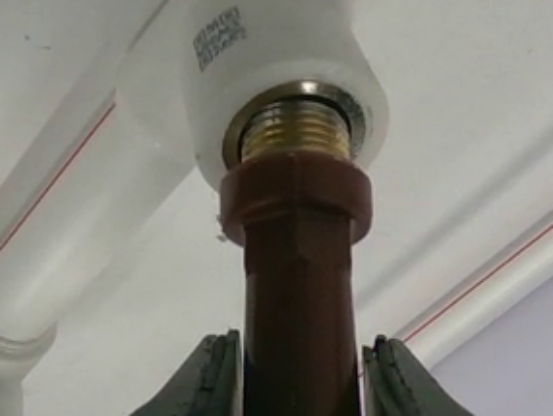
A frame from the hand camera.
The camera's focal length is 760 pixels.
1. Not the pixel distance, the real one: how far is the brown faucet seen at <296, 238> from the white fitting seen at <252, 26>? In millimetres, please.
42 mm.
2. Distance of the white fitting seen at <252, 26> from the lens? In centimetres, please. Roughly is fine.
14 cm.
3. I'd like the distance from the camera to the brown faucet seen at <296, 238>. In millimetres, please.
129 mm.
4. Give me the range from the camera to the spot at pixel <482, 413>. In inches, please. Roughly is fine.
32 in.
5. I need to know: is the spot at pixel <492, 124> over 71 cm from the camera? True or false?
False.
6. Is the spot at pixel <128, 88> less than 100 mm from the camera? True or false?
False.
